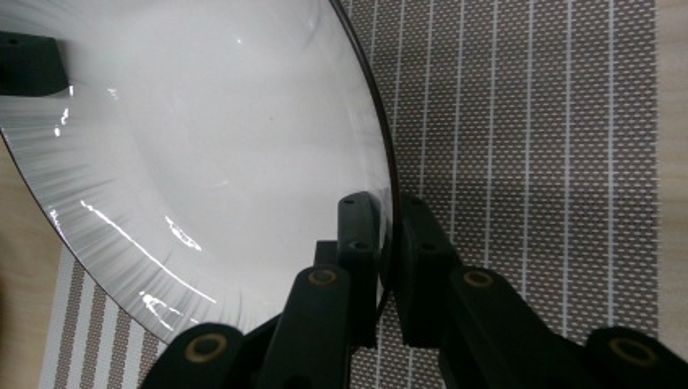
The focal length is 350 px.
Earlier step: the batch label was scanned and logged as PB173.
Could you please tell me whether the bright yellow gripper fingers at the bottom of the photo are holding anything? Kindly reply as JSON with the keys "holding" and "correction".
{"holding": true, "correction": "The gripper fingers at the bottom are black, not bright yellow."}

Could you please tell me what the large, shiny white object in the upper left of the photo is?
It is a round plate with a dark rim.

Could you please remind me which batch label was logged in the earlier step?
The batch label logged earlier was PB173.

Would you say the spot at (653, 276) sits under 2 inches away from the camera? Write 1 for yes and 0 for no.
0

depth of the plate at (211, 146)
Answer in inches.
5.9

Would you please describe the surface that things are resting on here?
It is a brown-and-white striped placemat on a light, wood-coloured surface.

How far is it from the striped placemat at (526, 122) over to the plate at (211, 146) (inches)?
4.9

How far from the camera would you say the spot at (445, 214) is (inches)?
5.3

